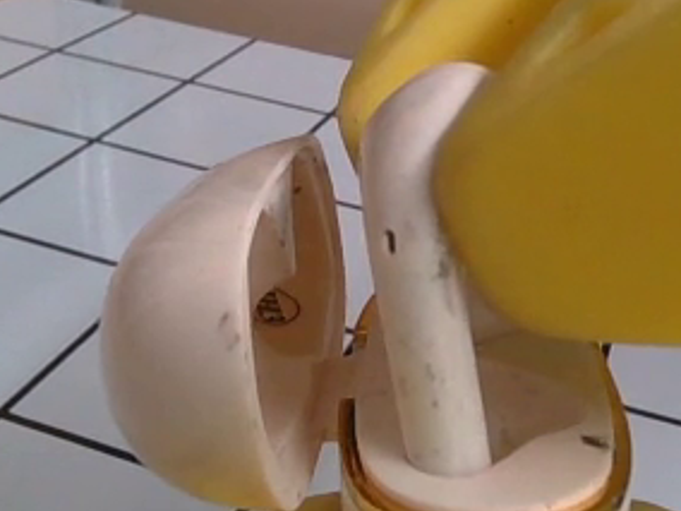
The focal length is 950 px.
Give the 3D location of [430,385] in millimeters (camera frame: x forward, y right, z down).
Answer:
(64, 6, 9)

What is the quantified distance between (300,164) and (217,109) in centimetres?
51.6

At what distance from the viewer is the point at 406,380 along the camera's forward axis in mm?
65

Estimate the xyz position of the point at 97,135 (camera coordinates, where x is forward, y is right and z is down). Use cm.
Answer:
(55.2, -13.6, -6.8)

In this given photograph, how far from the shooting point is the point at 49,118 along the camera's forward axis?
1.860 ft

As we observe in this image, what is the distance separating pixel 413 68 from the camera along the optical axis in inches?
3.11

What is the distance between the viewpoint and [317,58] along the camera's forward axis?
674 mm

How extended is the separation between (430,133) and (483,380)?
2.3 cm

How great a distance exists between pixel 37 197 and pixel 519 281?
45.7cm

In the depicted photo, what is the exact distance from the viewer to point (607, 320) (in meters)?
0.061

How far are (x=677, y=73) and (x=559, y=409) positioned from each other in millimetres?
30

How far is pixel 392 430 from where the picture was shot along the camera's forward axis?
0.235 feet

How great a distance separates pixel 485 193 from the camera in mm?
59

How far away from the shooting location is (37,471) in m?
0.336

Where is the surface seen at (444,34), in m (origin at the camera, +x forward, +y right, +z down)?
(0.079, 0.009, -0.019)

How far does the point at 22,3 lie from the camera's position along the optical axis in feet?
2.403
